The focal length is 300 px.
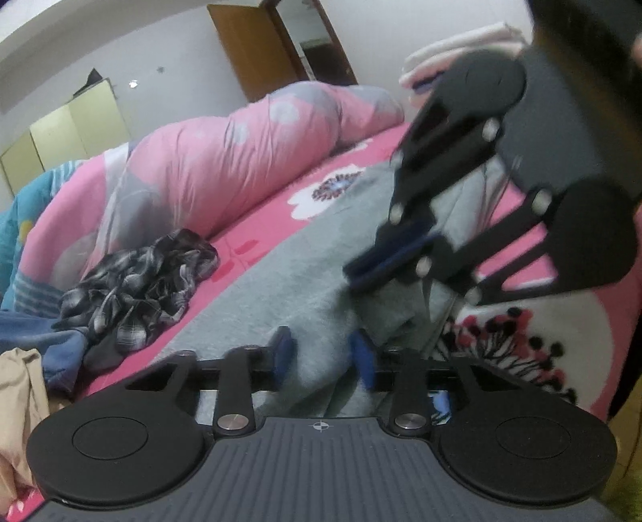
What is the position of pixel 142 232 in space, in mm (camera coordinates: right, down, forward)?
(-357, -62, 522)

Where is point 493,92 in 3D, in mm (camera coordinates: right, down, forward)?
(80, -79, 107)

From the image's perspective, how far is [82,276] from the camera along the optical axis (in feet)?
1.573

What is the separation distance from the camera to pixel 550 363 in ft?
0.416

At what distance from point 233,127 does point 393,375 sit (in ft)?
2.483

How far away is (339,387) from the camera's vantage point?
150 mm

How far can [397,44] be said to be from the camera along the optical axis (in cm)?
147.3

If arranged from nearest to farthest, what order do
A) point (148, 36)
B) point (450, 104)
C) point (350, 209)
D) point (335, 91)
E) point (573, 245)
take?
point (573, 245) → point (450, 104) → point (350, 209) → point (335, 91) → point (148, 36)

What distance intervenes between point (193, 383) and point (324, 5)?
2.477 metres

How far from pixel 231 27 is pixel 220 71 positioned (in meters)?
0.417

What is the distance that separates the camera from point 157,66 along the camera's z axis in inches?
72.52

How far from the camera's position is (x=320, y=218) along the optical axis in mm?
370

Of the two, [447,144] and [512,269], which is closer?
[512,269]

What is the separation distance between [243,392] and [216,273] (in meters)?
0.429

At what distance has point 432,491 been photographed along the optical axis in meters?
0.039

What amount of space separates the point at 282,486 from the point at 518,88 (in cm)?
16.4

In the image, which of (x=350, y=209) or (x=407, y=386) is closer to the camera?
(x=407, y=386)

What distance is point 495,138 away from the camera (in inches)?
4.28

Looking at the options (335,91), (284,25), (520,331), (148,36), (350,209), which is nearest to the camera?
(520,331)

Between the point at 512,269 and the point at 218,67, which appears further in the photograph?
the point at 218,67

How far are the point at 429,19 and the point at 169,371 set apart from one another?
1901 millimetres

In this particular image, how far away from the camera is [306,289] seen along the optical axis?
254 millimetres

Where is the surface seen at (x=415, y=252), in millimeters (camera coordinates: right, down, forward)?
(46, -6, 143)
